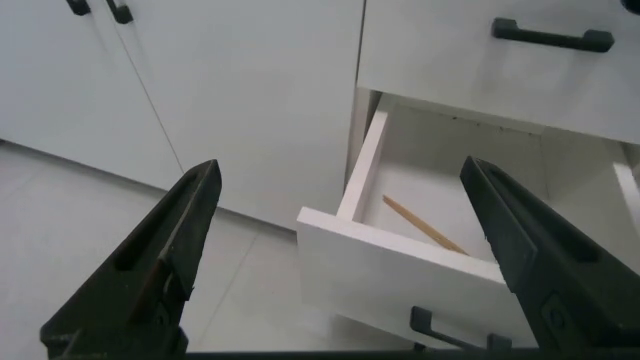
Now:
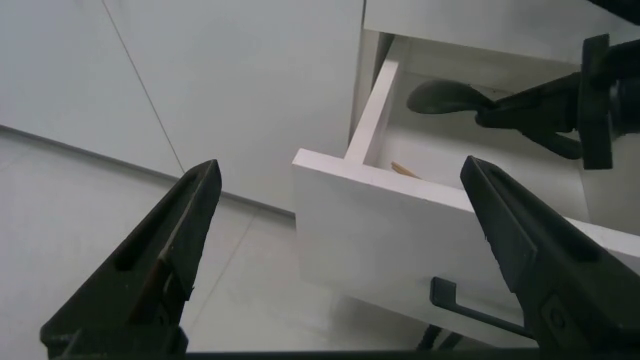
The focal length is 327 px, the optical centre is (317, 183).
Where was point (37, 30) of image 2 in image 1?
[62, 70]
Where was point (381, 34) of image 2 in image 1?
[371, 91]
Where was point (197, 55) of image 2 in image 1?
[209, 98]
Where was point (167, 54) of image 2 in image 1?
[182, 96]
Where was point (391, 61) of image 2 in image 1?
[381, 112]
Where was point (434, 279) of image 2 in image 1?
[413, 308]
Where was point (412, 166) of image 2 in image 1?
[401, 198]
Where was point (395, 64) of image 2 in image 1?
[385, 114]
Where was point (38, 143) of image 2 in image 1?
[52, 160]
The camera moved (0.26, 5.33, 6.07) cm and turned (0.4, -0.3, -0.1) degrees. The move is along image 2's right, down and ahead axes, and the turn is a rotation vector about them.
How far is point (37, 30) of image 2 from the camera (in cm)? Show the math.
In image 1: (62, 70)
Lens distortion: small
With the camera's turn undone = (62, 70) rotated by (-0.4, 0.3, 0.1) degrees = (66, 73)
Parallax in y = 73 - 30 = 43 px
Pixels from centre = 73 - 183 = -110 px
Depth = (focal length * move down - pixels from centre * move ahead) / parallax = (327 * 5.33 - (-110) * 6.07) / 43 = (1742.91 - (-667.7)) / 43 = 2410.61 / 43 = 56.1 cm
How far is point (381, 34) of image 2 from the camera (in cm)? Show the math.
In image 1: (371, 91)
Lens distortion: small
With the camera's turn undone = (371, 91) rotated by (-0.4, 0.3, 0.1) degrees = (373, 93)
Parallax in y = 93 - 34 = 59 px
Pixels from centre = 93 - 183 = -90 px
Depth = (focal length * move down - pixels from centre * move ahead) / parallax = (327 * 5.33 - (-90) * 6.07) / 59 = (1742.91 - (-546.3)) / 59 = 2289.21 / 59 = 38.8 cm
